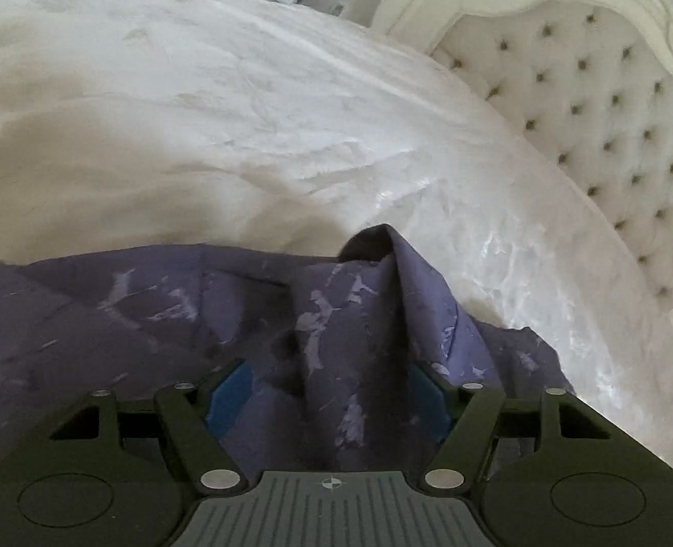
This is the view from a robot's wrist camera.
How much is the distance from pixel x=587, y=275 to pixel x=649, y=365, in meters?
0.269
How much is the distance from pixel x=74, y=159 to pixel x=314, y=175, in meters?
0.187
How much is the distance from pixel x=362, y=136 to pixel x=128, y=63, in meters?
0.268
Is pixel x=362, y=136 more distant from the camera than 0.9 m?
No
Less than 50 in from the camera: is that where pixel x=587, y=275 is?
Yes
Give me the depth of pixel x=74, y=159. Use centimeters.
16.8
